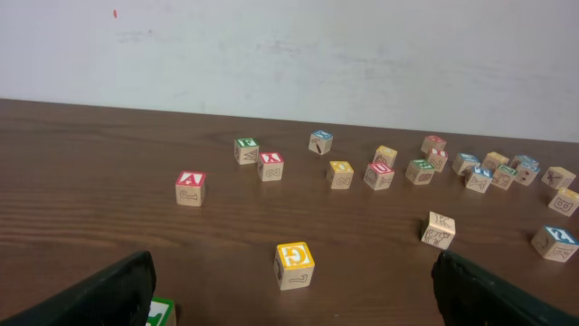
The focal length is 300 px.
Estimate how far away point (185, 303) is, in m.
0.253
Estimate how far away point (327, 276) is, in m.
0.299
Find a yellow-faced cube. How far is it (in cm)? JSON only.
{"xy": [294, 265], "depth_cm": 26.8}
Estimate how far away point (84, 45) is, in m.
0.514
